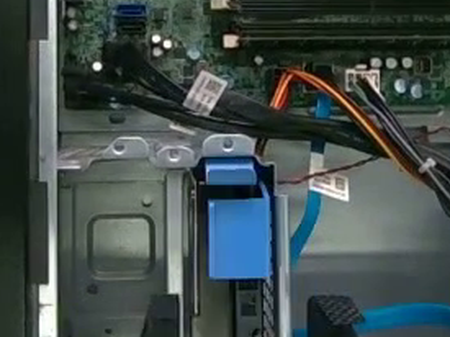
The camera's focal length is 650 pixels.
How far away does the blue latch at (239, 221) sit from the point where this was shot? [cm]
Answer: 21.6 cm
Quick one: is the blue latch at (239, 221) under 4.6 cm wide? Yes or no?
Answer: Yes
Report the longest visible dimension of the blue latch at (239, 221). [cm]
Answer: 4.0 cm
